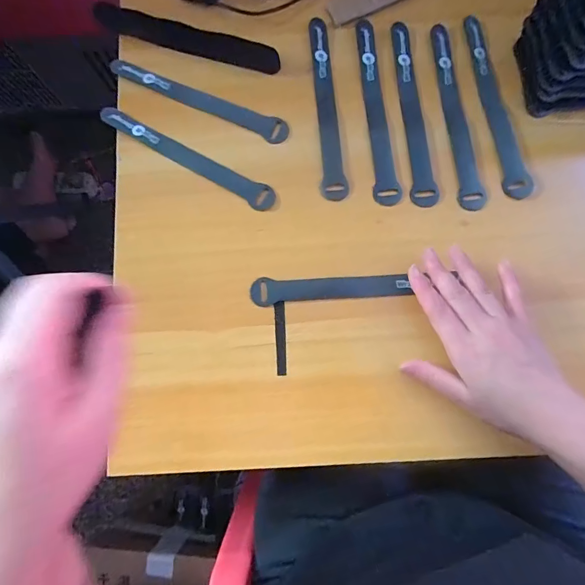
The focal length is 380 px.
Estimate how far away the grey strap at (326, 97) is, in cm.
38.5
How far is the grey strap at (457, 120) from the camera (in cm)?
37.6
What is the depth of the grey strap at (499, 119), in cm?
37.3
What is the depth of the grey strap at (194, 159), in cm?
37.5
